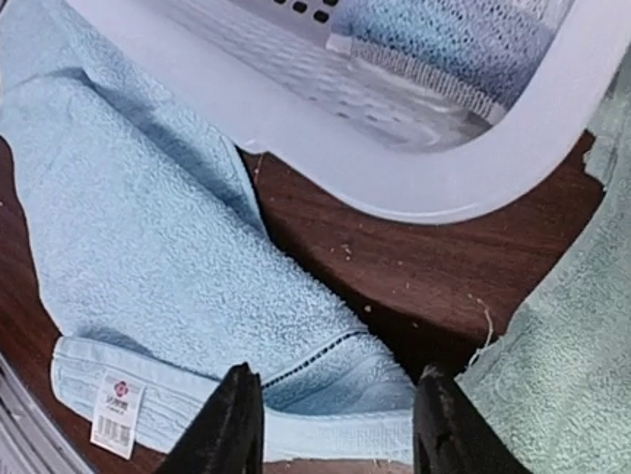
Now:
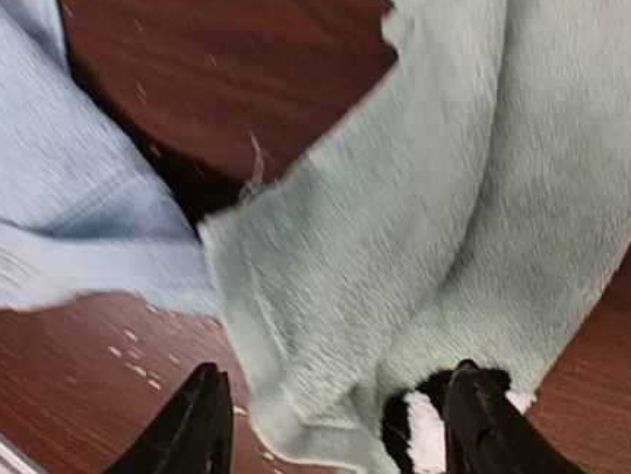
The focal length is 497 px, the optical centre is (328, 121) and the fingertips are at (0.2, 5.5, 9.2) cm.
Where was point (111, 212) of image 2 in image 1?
[327, 373]
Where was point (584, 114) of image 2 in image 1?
out of view
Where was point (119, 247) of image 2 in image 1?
[348, 421]
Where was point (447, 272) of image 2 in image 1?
out of view
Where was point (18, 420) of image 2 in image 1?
out of view
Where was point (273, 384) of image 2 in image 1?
out of view
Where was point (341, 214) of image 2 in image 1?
[563, 357]
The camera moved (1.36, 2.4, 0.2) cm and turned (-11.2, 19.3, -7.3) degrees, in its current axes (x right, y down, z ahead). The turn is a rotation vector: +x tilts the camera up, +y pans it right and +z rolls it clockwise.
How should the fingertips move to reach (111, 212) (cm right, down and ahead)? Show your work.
Same point in image 1: (327, 373)
Lens distortion: too large to triangulate
Depth ≈ 17.8 cm
Right of the camera ≈ -8.4 cm
Down from the camera ≈ 3.6 cm
Offset = (right, down, depth) - fingertips = (-8.4, 3.6, 17.8) - (0.2, 5.5, 9.2) = (-8.6, -1.9, 8.6) cm
Between the fingers? no
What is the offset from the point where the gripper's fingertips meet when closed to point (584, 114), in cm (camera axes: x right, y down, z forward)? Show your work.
Same point in image 1: out of view, so can't triangulate
Depth ≈ 15.8 cm
Right of the camera ≈ 9.0 cm
Down from the camera ≈ -0.2 cm
Offset = (right, down, depth) - fingertips = (9.0, -0.2, 15.8) - (0.2, 5.5, 9.2) = (8.8, -5.7, 6.6) cm
Between the fingers? no
